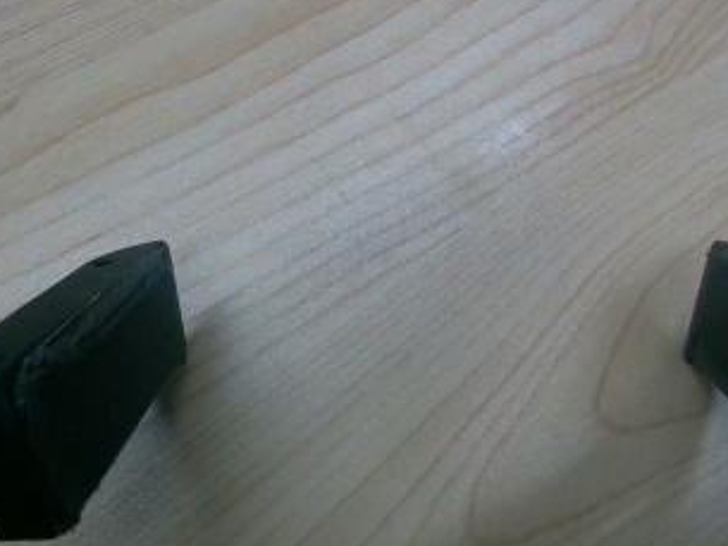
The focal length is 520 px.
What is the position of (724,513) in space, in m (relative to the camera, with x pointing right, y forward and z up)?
(0.061, 0.084, -0.041)

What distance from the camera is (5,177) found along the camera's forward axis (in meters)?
0.11

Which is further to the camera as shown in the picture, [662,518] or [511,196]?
[511,196]

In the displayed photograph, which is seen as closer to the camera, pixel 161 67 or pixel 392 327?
pixel 392 327

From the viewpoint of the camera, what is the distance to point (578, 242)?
103mm

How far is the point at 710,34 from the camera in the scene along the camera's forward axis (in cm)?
12.1

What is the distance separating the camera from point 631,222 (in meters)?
0.10

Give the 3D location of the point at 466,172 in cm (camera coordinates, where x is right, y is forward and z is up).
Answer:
(2.2, 11.0, 2.2)

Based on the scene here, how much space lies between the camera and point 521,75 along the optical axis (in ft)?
0.39

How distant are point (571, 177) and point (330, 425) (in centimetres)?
7.1

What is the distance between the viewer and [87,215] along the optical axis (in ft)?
0.36

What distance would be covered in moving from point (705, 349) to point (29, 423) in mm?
96

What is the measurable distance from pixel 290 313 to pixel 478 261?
0.126 ft

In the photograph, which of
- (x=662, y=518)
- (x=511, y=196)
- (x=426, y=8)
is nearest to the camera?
(x=662, y=518)

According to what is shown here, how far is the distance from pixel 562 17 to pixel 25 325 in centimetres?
12.9

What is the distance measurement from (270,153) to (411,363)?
2.15 inches

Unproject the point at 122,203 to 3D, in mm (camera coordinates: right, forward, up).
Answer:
(-50, 111, 14)

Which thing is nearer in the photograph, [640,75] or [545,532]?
[545,532]

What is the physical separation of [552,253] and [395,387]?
41mm

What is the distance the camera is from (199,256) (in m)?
0.11

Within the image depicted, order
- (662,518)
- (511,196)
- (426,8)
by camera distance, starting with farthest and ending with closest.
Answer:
(426,8) > (511,196) > (662,518)

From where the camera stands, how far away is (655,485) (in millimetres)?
86

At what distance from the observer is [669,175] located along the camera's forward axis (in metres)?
0.11
